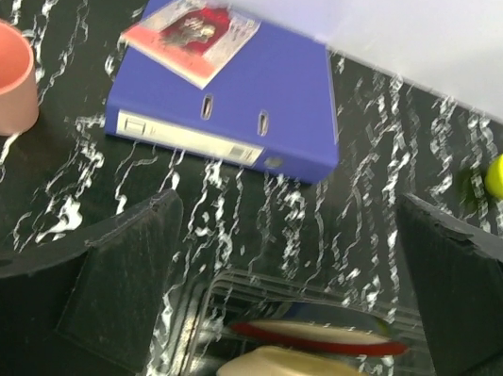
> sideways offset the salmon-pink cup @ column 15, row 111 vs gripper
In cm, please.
left: 29.8
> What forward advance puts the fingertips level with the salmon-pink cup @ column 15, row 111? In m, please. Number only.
0.202
